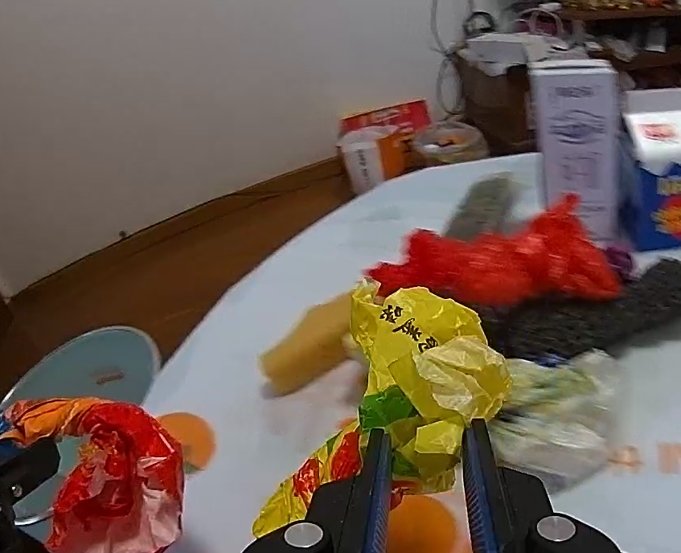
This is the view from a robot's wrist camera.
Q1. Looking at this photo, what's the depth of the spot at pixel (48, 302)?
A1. Roughly 82.2 inches.

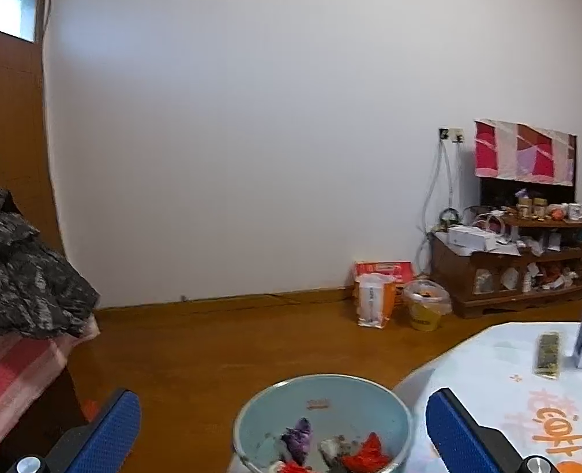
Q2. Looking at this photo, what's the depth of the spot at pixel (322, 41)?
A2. Roughly 75.0 inches.

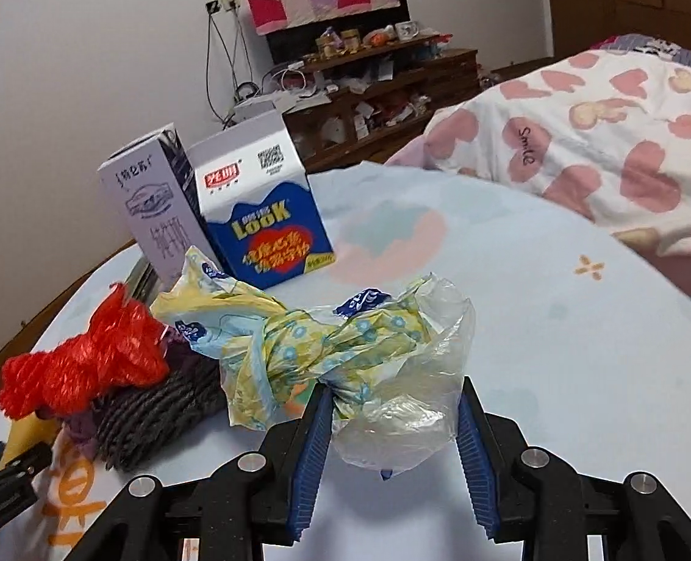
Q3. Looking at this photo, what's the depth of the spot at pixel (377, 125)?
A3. Roughly 74.8 inches.

